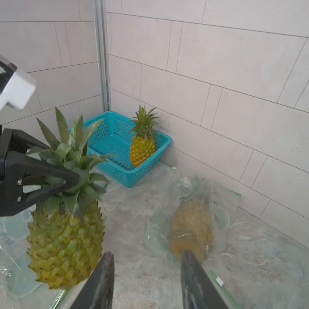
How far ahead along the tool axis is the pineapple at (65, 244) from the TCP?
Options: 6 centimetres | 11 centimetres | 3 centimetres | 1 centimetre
11 centimetres
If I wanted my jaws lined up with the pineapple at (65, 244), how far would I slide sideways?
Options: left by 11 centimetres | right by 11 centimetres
left by 11 centimetres
